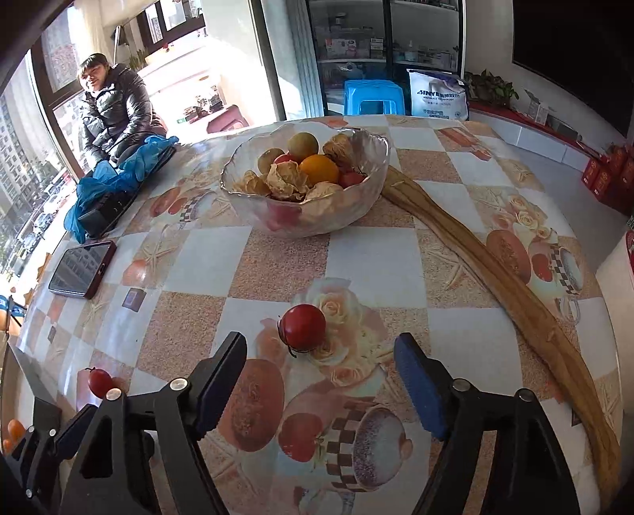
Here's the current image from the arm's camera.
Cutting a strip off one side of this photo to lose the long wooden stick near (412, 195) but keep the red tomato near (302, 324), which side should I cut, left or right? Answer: right
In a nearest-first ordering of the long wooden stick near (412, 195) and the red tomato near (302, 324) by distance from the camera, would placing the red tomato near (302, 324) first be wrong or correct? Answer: correct
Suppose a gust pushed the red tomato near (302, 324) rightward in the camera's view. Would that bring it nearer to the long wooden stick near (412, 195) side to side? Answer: yes
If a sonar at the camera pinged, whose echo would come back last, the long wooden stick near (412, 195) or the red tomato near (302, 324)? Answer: the long wooden stick
